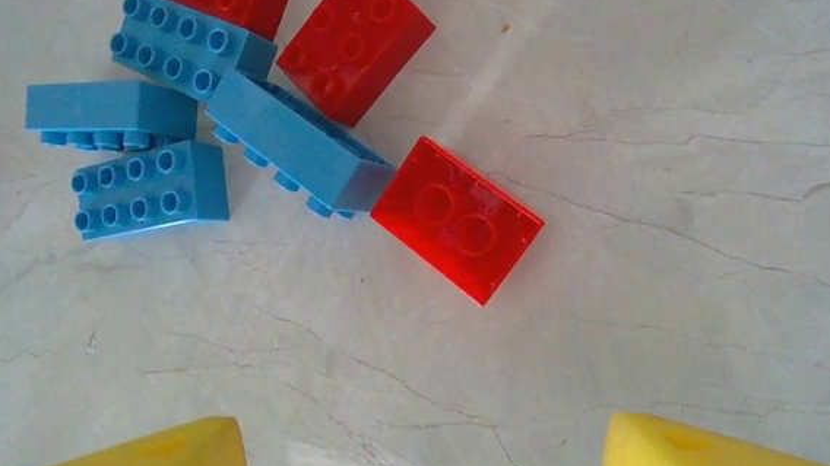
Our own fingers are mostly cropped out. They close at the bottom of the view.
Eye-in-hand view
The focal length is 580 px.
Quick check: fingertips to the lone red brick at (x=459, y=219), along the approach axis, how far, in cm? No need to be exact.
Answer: 9 cm
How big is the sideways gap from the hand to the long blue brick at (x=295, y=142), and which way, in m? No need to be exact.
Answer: left: 0.04 m
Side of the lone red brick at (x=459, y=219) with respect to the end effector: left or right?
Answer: right
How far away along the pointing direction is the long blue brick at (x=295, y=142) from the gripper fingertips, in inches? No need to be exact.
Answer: 4 in
